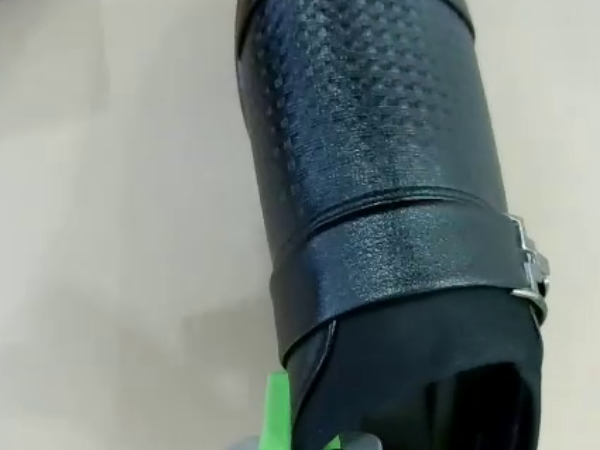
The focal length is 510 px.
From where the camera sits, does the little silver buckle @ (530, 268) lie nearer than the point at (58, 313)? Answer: Yes
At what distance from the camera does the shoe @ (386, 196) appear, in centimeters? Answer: 11.5 cm
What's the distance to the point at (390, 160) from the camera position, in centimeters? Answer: 11.8 cm
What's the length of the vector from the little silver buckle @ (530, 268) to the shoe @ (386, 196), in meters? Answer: 0.041 m
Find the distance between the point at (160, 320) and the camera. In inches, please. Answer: 9.0 in
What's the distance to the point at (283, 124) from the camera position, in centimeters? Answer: 12.8 cm
